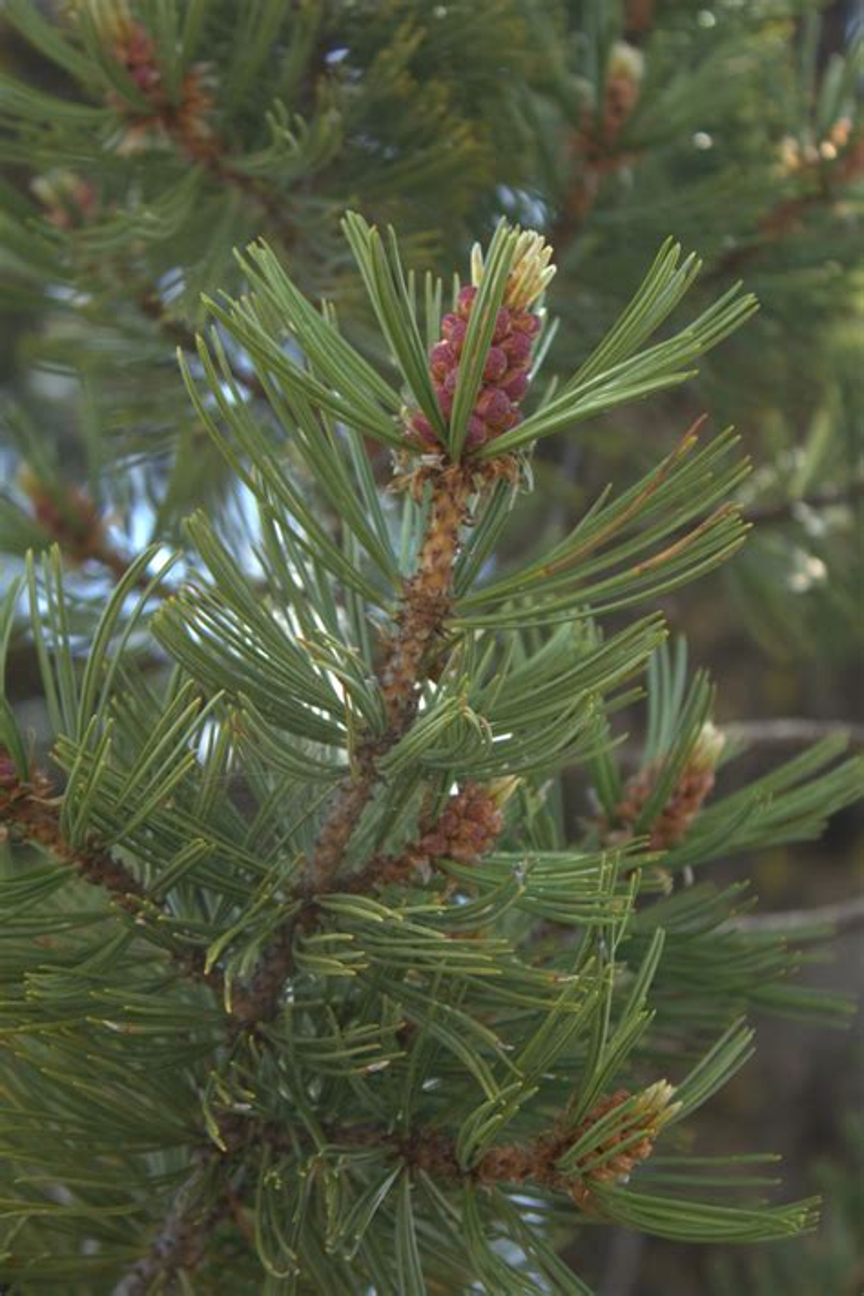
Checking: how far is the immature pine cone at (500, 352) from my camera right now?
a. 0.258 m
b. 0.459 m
b
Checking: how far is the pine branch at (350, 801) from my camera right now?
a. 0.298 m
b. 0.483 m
b
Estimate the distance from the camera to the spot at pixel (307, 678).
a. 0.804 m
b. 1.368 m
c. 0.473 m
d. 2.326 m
c
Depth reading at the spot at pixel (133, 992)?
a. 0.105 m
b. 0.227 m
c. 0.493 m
c
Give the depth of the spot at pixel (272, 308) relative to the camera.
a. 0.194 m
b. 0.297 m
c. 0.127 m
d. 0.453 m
d
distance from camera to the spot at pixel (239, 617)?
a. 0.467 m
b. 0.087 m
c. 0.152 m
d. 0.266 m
a
